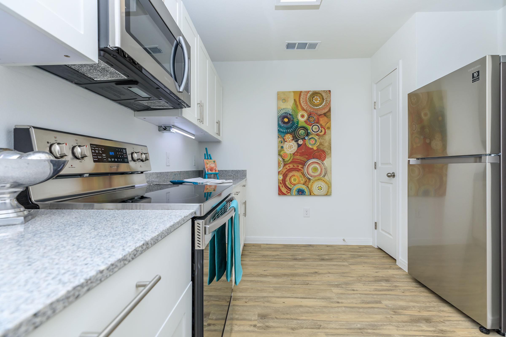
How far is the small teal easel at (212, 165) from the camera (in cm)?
293.4
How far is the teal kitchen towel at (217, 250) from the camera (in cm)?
106.8
